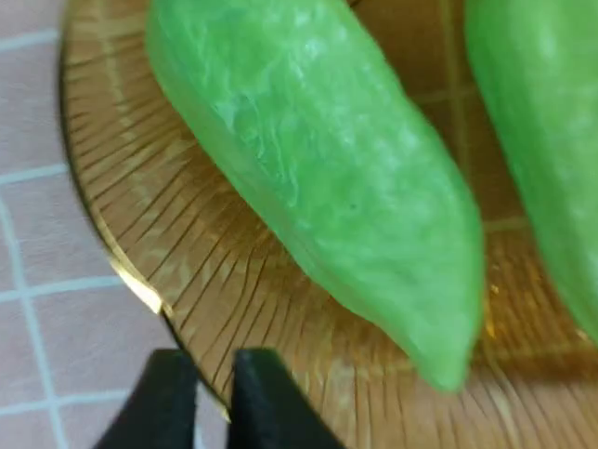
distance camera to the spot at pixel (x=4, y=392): 10.1 inches
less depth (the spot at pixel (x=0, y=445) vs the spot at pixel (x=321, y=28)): the spot at pixel (x=321, y=28)
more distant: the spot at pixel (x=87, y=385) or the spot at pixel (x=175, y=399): the spot at pixel (x=87, y=385)
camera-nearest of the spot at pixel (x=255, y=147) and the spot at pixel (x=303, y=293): the spot at pixel (x=255, y=147)
